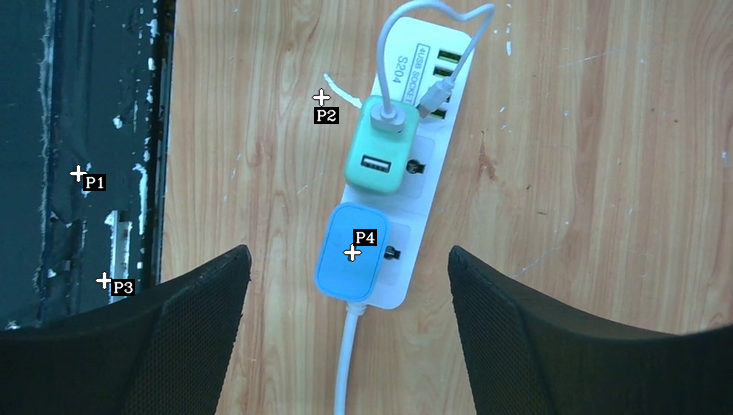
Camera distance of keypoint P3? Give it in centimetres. 24.0
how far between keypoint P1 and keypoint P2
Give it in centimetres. 16.4
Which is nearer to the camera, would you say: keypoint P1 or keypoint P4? keypoint P4
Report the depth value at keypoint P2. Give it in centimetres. 23.3
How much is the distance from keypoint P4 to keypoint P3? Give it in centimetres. 18.3
